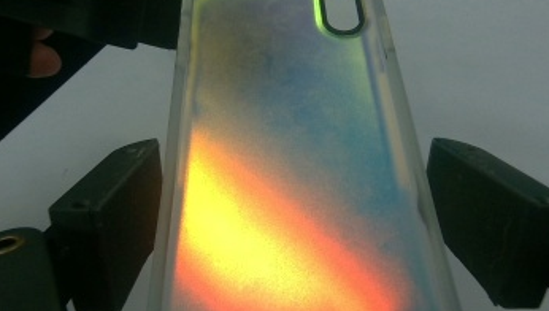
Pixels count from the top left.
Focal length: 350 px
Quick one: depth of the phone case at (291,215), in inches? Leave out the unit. 3.2
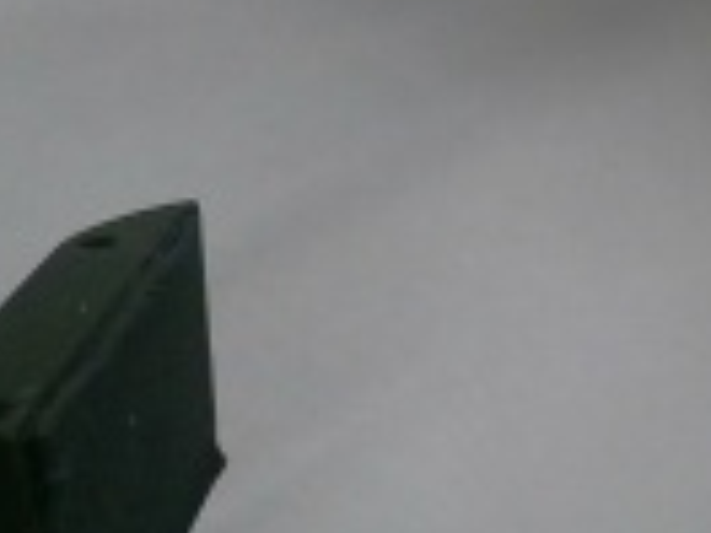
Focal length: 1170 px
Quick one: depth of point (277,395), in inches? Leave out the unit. 6.6
